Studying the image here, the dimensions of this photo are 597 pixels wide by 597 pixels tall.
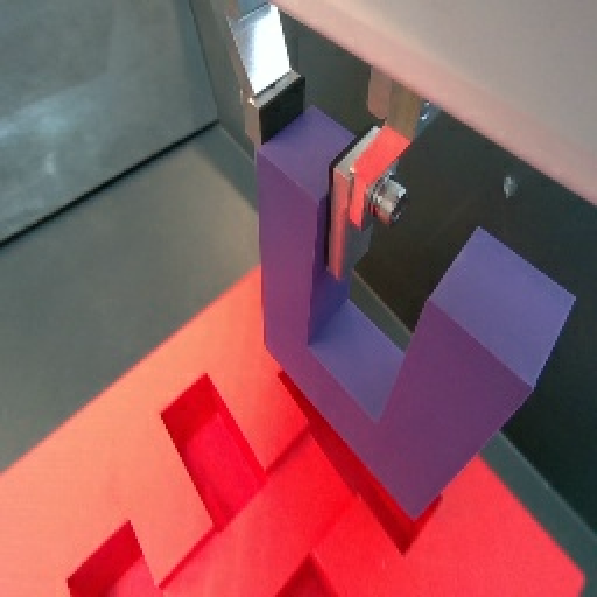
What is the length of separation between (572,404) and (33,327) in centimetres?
41.3

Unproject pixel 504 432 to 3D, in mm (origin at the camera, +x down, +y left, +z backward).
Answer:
(75, -158, -267)

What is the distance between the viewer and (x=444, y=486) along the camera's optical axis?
14.2 centimetres

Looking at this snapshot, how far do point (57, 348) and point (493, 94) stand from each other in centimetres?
34.1

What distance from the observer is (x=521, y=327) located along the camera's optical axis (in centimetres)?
9.9

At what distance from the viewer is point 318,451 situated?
8.60 inches

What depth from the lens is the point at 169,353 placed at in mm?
241

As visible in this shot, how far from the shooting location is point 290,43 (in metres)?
0.323

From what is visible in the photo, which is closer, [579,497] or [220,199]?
[579,497]

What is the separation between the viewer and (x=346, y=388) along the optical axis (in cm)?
16.7

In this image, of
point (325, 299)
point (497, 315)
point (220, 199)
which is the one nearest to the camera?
point (497, 315)

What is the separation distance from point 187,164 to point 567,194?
355 mm

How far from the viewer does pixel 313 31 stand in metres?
0.298

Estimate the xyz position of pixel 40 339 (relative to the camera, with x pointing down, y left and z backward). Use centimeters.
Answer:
(2.6, 21.5, -30.8)

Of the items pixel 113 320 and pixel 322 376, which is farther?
pixel 113 320

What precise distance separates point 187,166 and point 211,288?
0.463 ft

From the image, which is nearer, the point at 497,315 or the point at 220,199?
the point at 497,315

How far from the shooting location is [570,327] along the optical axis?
0.219 m

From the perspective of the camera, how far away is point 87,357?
0.983 feet

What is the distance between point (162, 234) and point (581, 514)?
380mm

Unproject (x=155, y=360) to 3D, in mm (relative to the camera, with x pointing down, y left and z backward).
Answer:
(31, 90, -238)

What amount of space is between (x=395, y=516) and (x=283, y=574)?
0.267 feet

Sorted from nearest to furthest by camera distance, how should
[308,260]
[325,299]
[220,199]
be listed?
[308,260]
[325,299]
[220,199]
